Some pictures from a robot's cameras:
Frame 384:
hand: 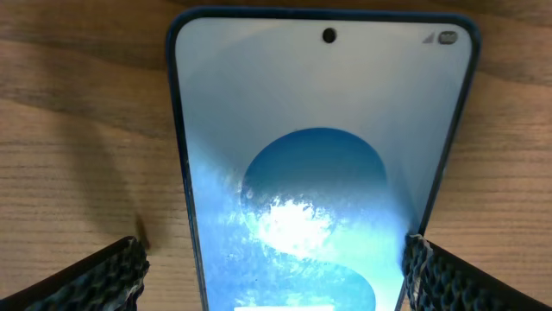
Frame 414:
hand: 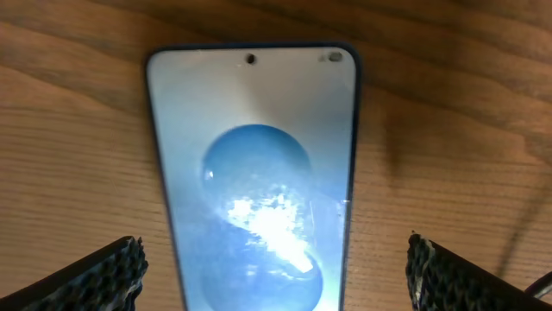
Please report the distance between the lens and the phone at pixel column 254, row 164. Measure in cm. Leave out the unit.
11.2
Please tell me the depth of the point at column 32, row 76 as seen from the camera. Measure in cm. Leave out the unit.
10.2
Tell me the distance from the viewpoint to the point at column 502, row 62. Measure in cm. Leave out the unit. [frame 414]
10.4
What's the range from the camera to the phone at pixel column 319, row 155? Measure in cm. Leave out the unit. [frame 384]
8.4
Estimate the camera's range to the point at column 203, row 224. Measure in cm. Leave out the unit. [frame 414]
12.1
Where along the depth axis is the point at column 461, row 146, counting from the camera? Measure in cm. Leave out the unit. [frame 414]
11.4
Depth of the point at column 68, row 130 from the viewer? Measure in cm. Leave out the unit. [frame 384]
7.9
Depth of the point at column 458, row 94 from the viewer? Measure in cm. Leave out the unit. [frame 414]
10.7
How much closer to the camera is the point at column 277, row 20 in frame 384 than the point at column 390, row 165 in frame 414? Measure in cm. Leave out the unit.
4.7
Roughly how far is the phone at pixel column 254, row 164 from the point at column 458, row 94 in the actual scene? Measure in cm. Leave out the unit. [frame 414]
8.3
